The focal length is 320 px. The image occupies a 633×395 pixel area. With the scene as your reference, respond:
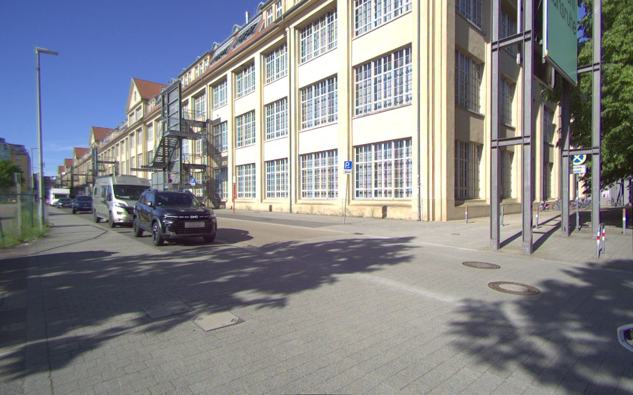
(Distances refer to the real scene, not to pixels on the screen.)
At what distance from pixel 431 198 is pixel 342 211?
21.1 feet

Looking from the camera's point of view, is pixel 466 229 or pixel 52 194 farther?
pixel 52 194

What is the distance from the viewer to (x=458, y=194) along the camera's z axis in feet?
66.3

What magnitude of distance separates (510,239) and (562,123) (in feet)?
23.5

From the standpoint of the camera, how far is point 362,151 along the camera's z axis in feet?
72.1

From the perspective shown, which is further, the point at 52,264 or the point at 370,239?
the point at 370,239

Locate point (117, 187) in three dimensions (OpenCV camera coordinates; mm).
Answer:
(-10272, -606, 16532)

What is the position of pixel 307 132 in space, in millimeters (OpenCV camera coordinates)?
(-896, -5142, 25857)

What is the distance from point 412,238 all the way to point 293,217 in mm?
10448

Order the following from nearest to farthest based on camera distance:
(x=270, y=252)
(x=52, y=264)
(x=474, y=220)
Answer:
(x=52, y=264) → (x=270, y=252) → (x=474, y=220)

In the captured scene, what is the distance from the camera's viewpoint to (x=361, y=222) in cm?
1645

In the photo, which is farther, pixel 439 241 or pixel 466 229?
pixel 466 229

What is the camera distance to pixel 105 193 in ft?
50.5

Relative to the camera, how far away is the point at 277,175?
30602 mm

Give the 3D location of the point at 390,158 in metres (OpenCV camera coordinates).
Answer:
(4.47, -2.47, 20.13)

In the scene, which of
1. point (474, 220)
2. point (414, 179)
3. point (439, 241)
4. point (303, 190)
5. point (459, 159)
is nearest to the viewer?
point (439, 241)

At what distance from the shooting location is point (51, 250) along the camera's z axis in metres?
8.47

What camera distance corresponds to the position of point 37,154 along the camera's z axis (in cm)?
1230

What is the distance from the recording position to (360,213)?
21324 millimetres

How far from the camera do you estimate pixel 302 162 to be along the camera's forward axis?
2685 centimetres

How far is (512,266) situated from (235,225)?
11735 millimetres

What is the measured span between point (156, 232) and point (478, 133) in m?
20.2

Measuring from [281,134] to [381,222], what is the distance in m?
16.0
